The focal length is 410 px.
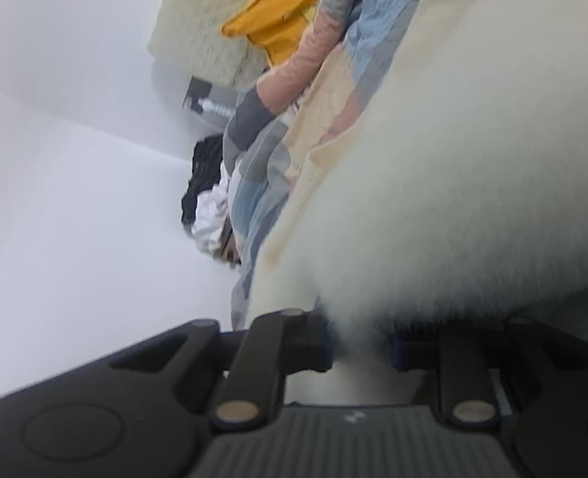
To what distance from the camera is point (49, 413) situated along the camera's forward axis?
55 millimetres

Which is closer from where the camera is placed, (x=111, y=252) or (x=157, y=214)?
(x=111, y=252)

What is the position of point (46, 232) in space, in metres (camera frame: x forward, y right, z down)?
(1.301, -0.925, -0.001)

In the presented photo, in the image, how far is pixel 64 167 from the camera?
1.50 metres

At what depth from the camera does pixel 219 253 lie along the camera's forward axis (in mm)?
1528

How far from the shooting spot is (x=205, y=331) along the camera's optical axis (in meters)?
0.09

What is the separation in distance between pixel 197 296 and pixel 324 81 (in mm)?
933

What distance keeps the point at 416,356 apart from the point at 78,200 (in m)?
1.63

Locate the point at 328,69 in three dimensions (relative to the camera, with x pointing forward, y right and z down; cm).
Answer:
(75.3, 6.1, -33.7)

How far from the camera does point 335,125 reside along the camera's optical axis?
0.62m

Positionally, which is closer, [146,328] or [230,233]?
[146,328]

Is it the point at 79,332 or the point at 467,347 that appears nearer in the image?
the point at 467,347

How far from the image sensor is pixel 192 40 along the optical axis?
1.26 m

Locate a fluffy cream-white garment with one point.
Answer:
[514, 123]

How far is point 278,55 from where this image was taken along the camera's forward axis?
1056 millimetres

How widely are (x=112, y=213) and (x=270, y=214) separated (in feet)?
3.16

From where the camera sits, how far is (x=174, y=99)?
156.5cm

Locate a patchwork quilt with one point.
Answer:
(351, 24)

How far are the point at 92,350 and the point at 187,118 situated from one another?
1.01 metres
